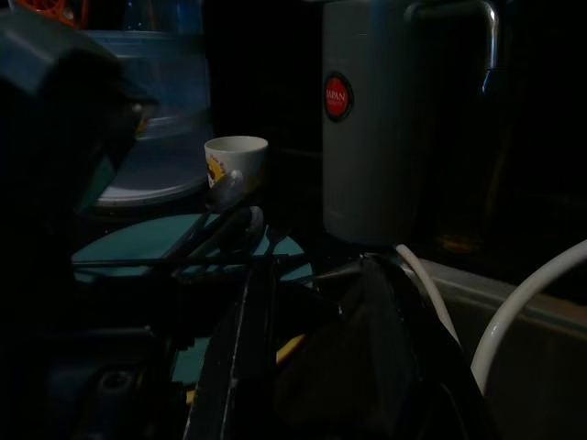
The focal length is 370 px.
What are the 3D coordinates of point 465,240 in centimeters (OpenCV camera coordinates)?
(18.1, 2.7, 38.7)

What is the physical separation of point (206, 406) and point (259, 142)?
1.569ft

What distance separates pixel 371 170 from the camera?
356 millimetres

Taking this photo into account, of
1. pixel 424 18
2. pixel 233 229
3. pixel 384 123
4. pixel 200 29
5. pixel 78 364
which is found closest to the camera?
pixel 78 364

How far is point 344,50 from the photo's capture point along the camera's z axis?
0.321 metres

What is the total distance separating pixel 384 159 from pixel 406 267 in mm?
119

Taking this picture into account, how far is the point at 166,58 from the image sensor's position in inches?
18.46

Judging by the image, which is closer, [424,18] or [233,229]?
[424,18]

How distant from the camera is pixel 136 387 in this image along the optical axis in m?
0.078

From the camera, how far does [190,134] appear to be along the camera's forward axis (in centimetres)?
52.3

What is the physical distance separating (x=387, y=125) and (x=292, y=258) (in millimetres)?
149

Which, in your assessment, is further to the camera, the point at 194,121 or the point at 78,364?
the point at 194,121

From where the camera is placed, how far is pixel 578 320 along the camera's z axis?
30.6 centimetres

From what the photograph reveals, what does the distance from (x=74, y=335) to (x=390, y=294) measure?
0.283ft

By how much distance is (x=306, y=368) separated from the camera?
219 millimetres

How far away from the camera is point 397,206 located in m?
0.376

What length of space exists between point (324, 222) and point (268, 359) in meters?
0.363

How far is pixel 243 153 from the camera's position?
47.1 centimetres

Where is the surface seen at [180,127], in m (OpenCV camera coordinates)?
(-0.155, -0.120, 0.508)

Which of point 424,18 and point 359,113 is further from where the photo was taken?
point 359,113

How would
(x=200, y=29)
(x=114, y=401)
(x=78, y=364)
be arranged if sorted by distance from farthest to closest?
(x=200, y=29)
(x=78, y=364)
(x=114, y=401)

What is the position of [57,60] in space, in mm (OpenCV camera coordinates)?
(-62, -41, 98)

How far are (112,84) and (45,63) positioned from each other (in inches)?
0.73
